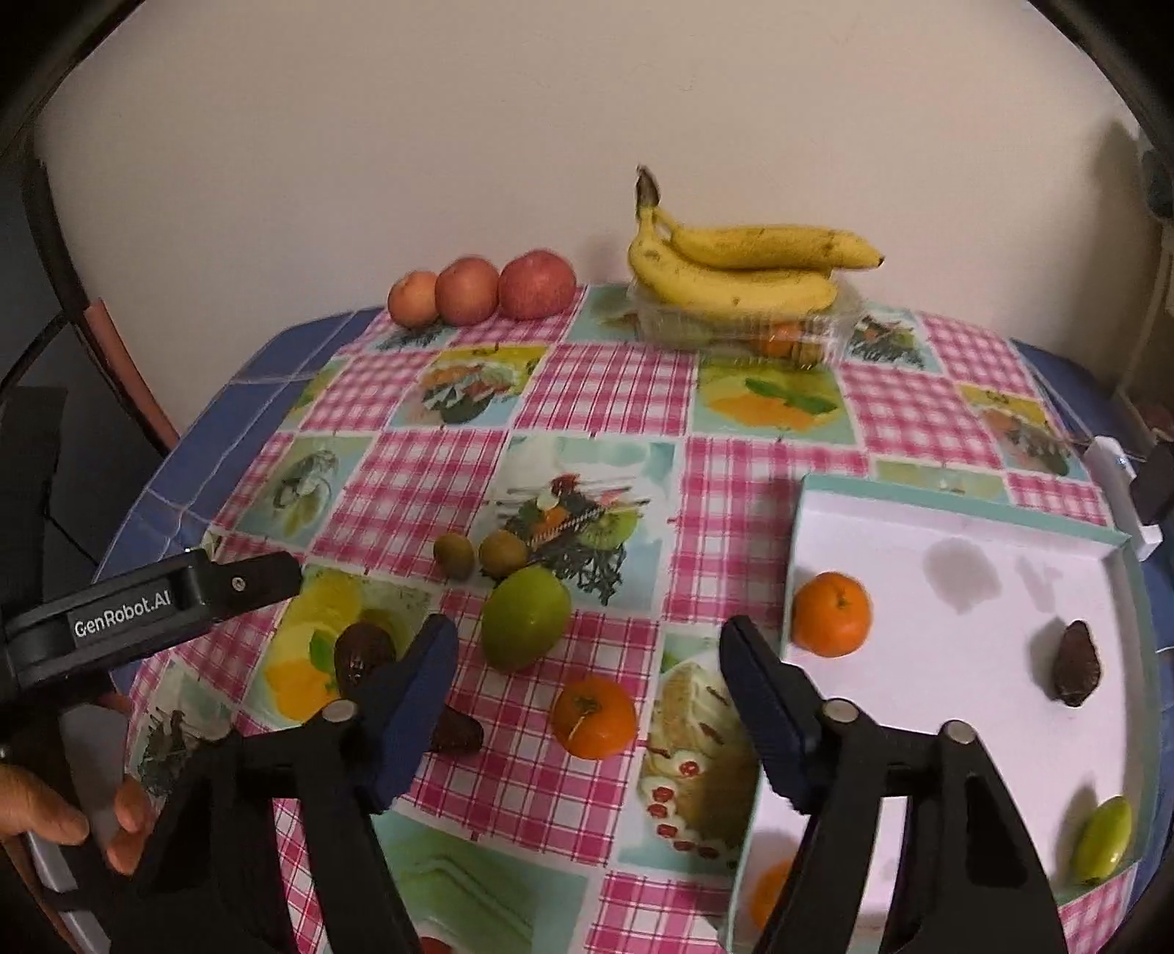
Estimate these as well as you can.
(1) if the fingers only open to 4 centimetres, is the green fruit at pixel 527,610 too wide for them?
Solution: yep
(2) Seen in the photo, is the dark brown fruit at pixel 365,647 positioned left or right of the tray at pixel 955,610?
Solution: left
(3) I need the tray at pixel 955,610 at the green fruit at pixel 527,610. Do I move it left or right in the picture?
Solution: left
